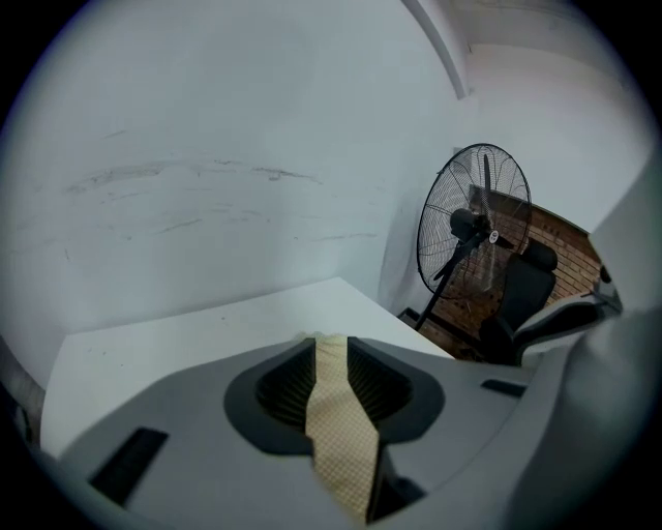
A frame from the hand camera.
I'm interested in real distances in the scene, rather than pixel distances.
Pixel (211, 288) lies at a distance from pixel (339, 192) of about 39.3cm.
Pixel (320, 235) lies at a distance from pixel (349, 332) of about 26.0cm.
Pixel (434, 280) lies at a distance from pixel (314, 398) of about 72.0cm.
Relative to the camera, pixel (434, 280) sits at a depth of 66.3cm.
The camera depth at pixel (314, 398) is 17.4cm.
